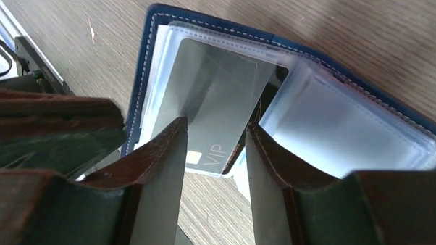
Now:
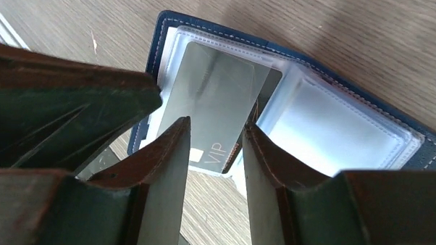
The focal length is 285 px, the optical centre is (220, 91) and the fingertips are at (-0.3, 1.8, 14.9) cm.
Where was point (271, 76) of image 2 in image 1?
[275, 74]
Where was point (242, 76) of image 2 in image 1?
[243, 74]
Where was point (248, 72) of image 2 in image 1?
[250, 69]
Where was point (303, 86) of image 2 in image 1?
[312, 85]
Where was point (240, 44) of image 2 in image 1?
[242, 39]
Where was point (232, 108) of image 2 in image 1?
[233, 108]
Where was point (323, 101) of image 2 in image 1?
[334, 102]
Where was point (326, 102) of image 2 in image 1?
[337, 104]
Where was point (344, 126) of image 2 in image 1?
[357, 131]
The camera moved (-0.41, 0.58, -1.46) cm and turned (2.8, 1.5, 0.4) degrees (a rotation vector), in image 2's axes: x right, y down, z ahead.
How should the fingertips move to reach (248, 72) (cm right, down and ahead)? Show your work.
In image 1: (250, 69)
Lens distortion: small
With the camera's turn undone = (250, 69) rotated by (-2.8, -1.5, -0.4) degrees = (242, 83)
Parallax in y = 83 - 72 = 11 px
Pixels from centre = 83 - 91 = -8 px
Depth = (focal length * move down - pixels from centre * move ahead) / parallax = (285 * 0.58 - (-8) * (-1.46)) / 11 = (165.3 - 11.68) / 11 = 153.62 / 11 = 14.0 cm
Right of the camera = (x - centre x) * depth / focal length = (248 - 220) * 14.0 / 285 = 1.4 cm
Down from the camera = (y - centre y) * depth / focal length = (72 - 91) * 14.0 / 285 = -0.9 cm
From the fingertips = (right, down, depth) - fingertips = (1.4, -0.9, 14.0) - (-0.3, 1.8, 14.9) = (1.7, -2.7, -0.9) cm
Between the fingers? no
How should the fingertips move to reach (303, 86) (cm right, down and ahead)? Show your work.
In image 1: (312, 85)
Lens distortion: small
With the camera's turn undone = (312, 85) rotated by (-2.8, -1.5, -0.4) degrees = (304, 98)
Parallax in y = 98 - 86 = 12 px
Pixels from centre = 98 - 91 = 7 px
Depth = (focal length * move down - pixels from centre * move ahead) / parallax = (285 * 0.58 - 7 * (-1.46)) / 12 = (165.3 - (-10.22)) / 12 = 175.52 / 12 = 14.6 cm
Right of the camera = (x - centre x) * depth / focal length = (303 - 220) * 14.6 / 285 = 4.3 cm
Down from the camera = (y - centre y) * depth / focal length = (86 - 91) * 14.6 / 285 = -0.3 cm
From the fingertips = (right, down, depth) - fingertips = (4.3, -0.3, 14.6) - (-0.3, 1.8, 14.9) = (4.6, -2.1, -0.3) cm
Between the fingers? maybe
